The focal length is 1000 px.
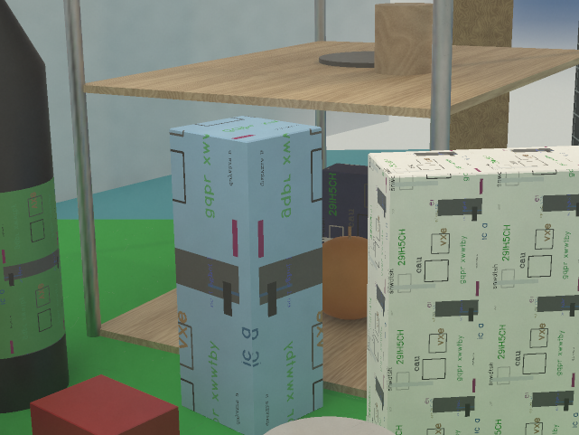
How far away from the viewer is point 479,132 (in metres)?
2.742

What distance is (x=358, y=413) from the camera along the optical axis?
0.681m

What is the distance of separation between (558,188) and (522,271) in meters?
0.046

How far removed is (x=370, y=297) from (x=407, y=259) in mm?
62

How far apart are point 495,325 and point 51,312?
0.325 metres

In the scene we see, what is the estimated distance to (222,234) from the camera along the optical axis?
62.7cm

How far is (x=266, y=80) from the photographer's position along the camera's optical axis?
78.0 centimetres

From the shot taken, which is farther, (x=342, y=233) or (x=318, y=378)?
(x=342, y=233)

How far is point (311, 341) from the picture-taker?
66.9 cm

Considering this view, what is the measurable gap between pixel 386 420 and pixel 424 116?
0.202 metres

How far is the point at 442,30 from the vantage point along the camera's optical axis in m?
0.607

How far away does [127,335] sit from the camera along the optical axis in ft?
2.650

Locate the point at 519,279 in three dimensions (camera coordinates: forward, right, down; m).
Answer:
(0.512, 0.117, 0.032)

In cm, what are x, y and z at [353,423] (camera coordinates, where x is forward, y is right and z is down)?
(40.0, 2.6, 8.2)

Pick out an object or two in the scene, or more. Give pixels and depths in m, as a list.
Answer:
- cylinder (403, 38): 0.786 m
- box (248, 269): 0.616 m

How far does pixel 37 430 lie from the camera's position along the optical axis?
61.8cm
